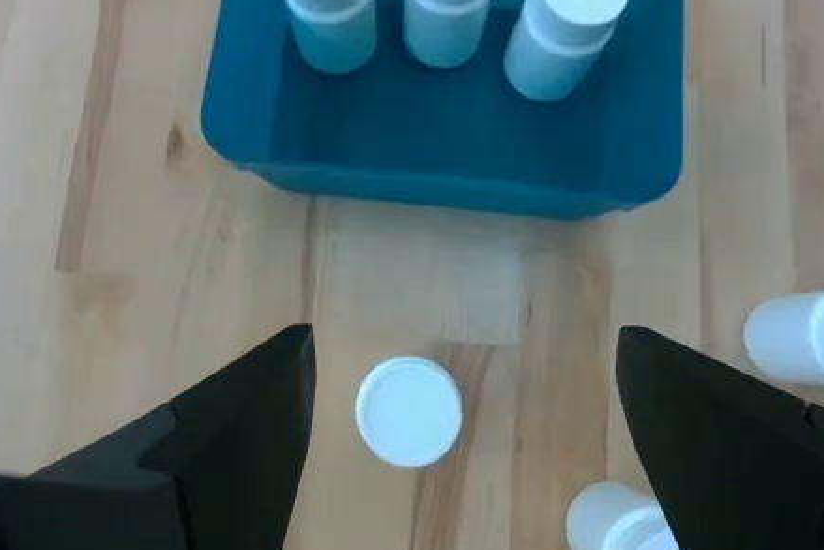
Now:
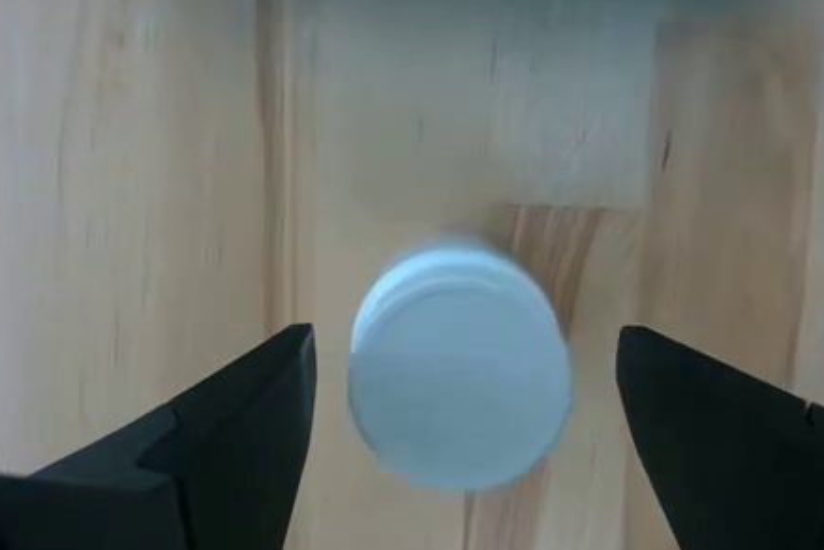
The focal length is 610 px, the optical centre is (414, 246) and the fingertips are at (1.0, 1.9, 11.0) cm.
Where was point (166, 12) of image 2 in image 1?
[254, 223]
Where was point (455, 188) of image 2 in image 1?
[411, 330]
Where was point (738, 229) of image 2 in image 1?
[572, 359]
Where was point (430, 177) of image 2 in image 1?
[397, 323]
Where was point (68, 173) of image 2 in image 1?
[185, 311]
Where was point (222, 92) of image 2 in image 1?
[280, 270]
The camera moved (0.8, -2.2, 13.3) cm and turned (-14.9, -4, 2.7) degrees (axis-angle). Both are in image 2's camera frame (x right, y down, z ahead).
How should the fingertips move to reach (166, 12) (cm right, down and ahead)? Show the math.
In image 1: (254, 223)
Lens distortion: small
Corrected for the turn = (254, 223) rotated by (14.9, 4, -2.7) degrees = (288, 68)
Shift in x = 288 - 166 = 122 px
Pixels from centre = 288 - 414 = -126 px
Depth = (focal length × move right - pixels from centre × move ahead) / shift = (610 × 0.8 - (-126) × 13.3) / 122 = (488 - (-1675.8)) / 122 = 2163.8 / 122 = 17.7 cm
Right of the camera = (x - centre x) × depth / focal length = (166 - 414) × 17.7 / 610 = -7.2 cm
Down from the camera = (y - centre y) × depth / focal length = (12 - 246) × 17.7 / 610 = -6.8 cm
From the fingertips = (right, down, depth) - fingertips = (-7.2, -6.8, 17.7) - (1.0, 1.9, 11.0) = (-8.2, -8.7, 6.7) cm
Between the fingers? no
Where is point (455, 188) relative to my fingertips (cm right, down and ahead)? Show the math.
In image 1: (411, 330)
Lens distortion: small
Corrected for the turn = (411, 330) rotated by (14.9, 4, -2.7) degrees = (454, 169)
Shift in y = 169 - 188 = -19 px
Pixels from centre = 169 - 246 = -77 px
Depth = (focal length × move down - pixels from centre × move ahead) / shift = (610 × (-2.2) - (-77) × 13.3) / (-19) = (-1342 - (-1024.1)) / (-19) = -317.9 / (-19) = 16.7 cm
Right of the camera = (x - centre x) × depth / focal length = (455 - 414) × 16.7 / 610 = 1.1 cm
Down from the camera = (y - centre y) × depth / focal length = (188 - 246) × 16.7 / 610 = -1.6 cm
From the fingertips = (right, down, depth) - fingertips = (1.1, -1.6, 16.7) - (1.0, 1.9, 11.0) = (0.1, -3.5, 5.7) cm
Between the fingers? no
